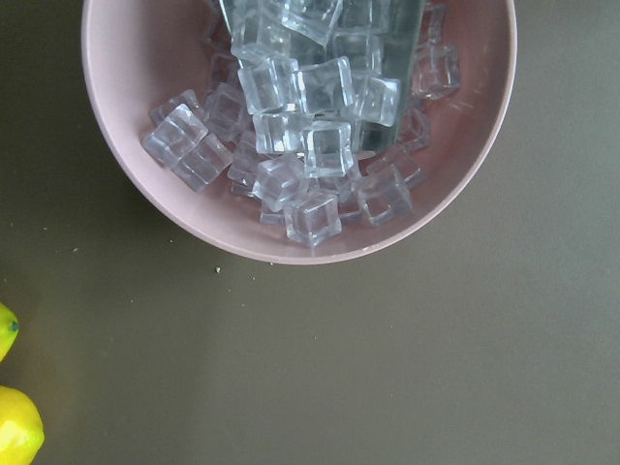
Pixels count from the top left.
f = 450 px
What's the distance from my viewpoint to the point at [172, 77] (cm)?
Answer:
26.5 cm
What's the distance from my viewpoint to the point at [54, 107] (cm)?
Answer:
30.0 cm
What's the distance from my viewpoint to the point at [353, 240] (cm)?
Answer:
23.2 cm
What's the distance from my viewpoint to the point at [145, 131] (cm)?
Answer:
24.1 cm
What's the distance from my viewpoint to the point at [316, 99] (cm)?
Answer:
21.8 cm
